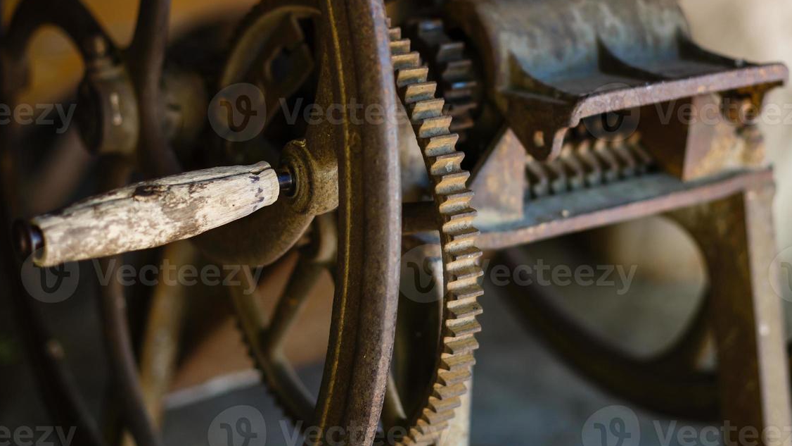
1. I'd like to know the width of the worn wooden grip. No need to be exact.
3 centimeters
2. How far does the camera sit from the worn wooden grip? No need to be exact.
76 centimeters
3. Pick the farther one: the metal wheel spoke seen at 291,303 or the toothed gear wheel seen at 451,263.
the metal wheel spoke
